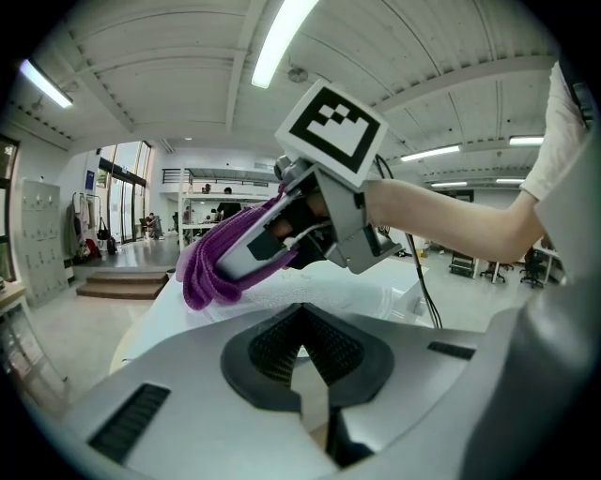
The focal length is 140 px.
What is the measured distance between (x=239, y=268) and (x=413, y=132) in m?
3.531

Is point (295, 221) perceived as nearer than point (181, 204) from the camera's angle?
Yes

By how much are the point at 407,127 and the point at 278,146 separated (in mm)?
2517

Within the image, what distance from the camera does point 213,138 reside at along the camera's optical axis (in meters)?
2.051

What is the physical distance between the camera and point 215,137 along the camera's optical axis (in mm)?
2050

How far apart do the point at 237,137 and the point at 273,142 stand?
72.0 cm

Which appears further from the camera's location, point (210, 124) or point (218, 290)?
point (210, 124)

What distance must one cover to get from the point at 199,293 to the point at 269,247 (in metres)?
0.095

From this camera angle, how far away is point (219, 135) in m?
2.056

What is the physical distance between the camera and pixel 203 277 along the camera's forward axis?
0.397 ft

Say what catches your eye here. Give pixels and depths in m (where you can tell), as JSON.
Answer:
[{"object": "cloth", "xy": [211, 262], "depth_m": 0.124}, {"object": "plate", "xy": [309, 292]}]

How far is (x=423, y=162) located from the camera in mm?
3004

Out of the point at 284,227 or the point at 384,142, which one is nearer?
the point at 284,227

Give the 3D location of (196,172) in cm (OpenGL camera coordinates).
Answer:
(-164.2, 100.7, -184.8)

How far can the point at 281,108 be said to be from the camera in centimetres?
179.5

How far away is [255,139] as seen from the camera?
2.352m

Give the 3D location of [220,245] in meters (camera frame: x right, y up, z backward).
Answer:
(-0.076, -0.009, -0.124)

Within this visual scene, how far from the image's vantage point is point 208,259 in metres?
0.123
